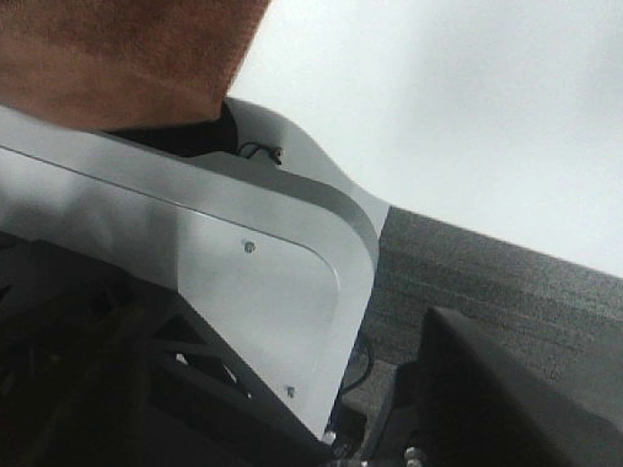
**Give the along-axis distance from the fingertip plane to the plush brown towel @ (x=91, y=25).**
around 15.4 centimeters

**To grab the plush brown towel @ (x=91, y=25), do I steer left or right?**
left

